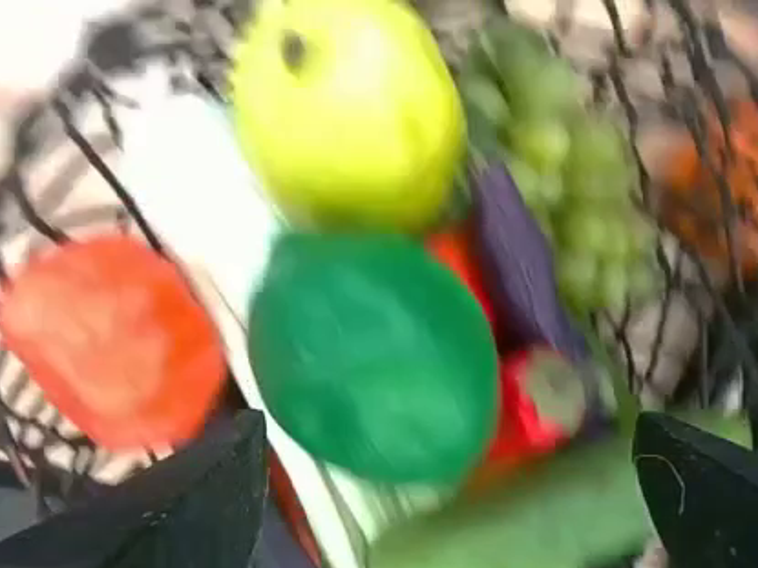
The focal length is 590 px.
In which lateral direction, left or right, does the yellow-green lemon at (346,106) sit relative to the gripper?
From the hand's current position, the yellow-green lemon at (346,106) is to the left.
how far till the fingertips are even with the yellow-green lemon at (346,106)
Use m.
The approach-axis offset between the TCP and the yellow-green lemon at (346,106) is 0.070 meters.
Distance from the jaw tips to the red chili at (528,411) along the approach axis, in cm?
Looking down the gripper's axis, the fingertips are behind the red chili at (528,411) by 7.4 centimeters.
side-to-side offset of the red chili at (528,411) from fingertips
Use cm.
In the left-right direction, the red chili at (528,411) is displaced from the claw by 2.9 centimeters right.
